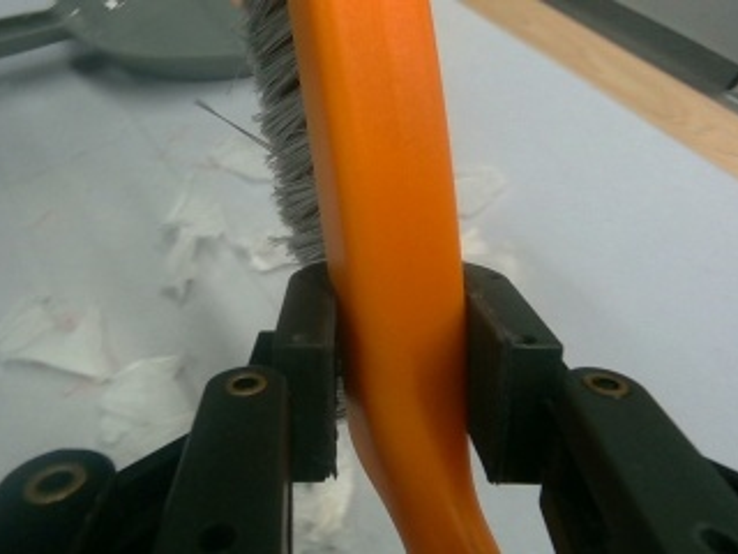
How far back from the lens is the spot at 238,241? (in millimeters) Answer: 288 millimeters
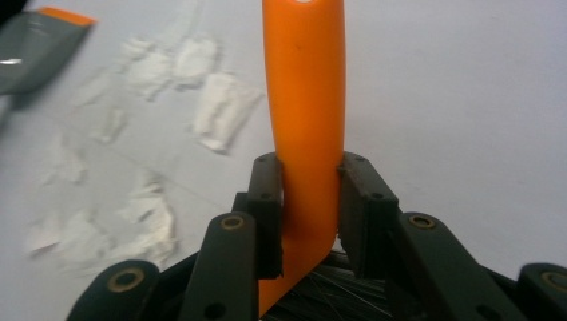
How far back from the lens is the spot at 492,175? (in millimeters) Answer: 139 millimeters
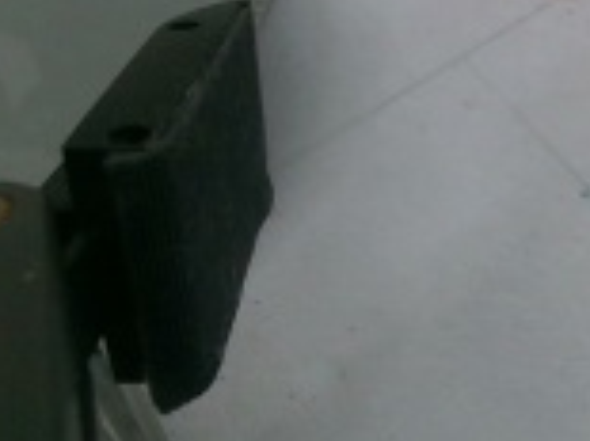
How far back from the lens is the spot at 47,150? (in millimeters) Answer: 180 millimeters
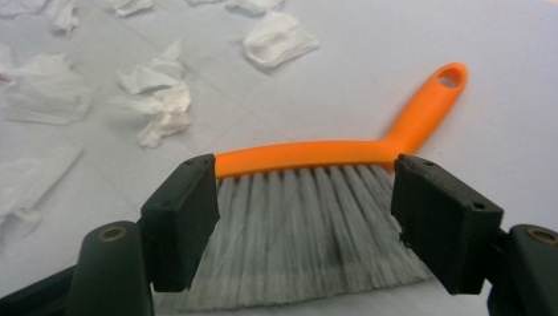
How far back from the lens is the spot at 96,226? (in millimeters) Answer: 150 millimeters
